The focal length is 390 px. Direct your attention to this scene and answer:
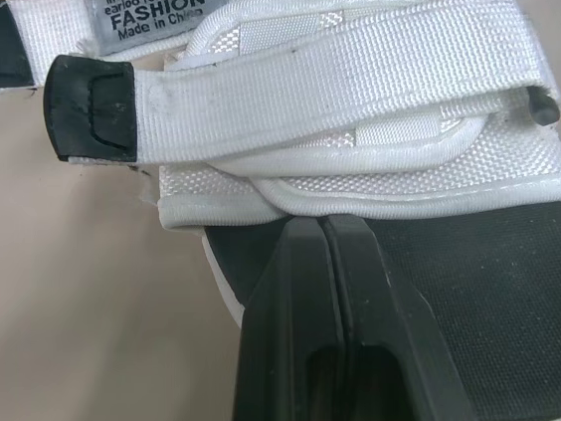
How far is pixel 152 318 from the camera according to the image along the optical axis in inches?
3.75

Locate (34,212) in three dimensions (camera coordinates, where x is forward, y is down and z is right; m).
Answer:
(0.120, 0.001, -0.075)

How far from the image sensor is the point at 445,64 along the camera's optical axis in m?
0.091

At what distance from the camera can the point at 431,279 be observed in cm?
9.0

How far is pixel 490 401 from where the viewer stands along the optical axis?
7.6 centimetres

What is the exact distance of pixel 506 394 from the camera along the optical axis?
2.99 inches

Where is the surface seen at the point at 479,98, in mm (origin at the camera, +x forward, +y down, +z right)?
(96, -28, 50)

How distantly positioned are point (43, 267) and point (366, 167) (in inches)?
3.59

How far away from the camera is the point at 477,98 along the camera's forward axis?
0.096 meters

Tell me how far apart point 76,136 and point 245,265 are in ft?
0.159

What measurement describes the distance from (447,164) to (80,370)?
0.103 m

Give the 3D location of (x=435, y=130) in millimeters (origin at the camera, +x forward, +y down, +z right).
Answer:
(97, -20, 39)

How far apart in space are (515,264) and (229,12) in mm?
98

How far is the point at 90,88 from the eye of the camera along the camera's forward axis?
0.293ft

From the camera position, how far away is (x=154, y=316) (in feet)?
0.313

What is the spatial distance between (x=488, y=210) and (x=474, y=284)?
0.022m

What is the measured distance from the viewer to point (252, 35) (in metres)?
0.105
